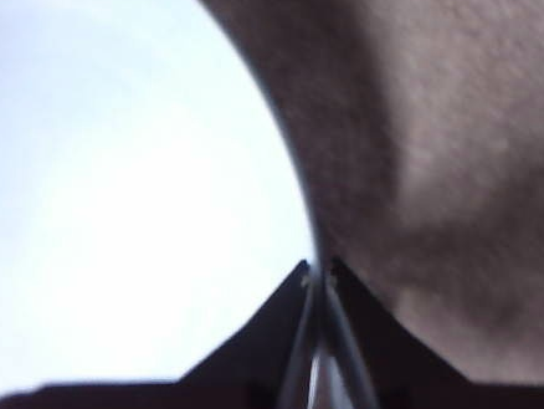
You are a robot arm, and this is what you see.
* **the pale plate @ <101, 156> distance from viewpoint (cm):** 18.0
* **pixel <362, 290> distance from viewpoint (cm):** 11.2
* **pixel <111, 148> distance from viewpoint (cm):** 17.7
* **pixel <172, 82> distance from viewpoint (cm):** 16.1
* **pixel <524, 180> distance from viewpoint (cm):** 11.5
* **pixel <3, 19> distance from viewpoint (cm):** 18.0
